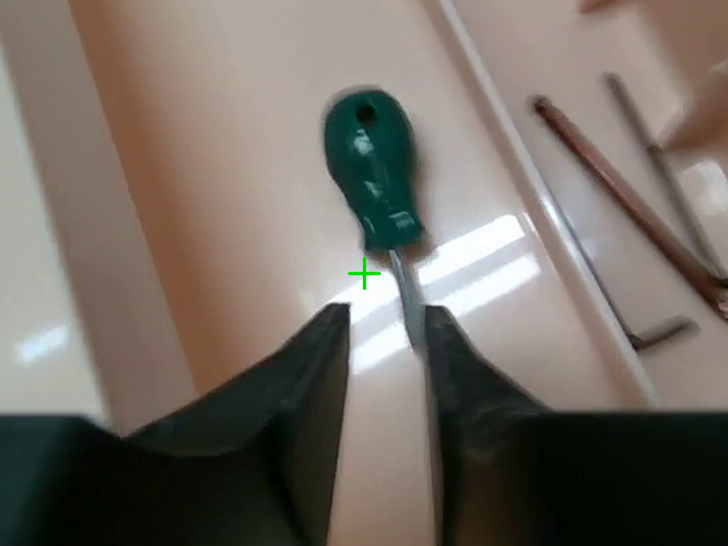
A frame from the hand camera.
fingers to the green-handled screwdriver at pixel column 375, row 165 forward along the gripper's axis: 3.3 in.
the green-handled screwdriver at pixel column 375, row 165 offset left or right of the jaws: Left by 0.3 in.
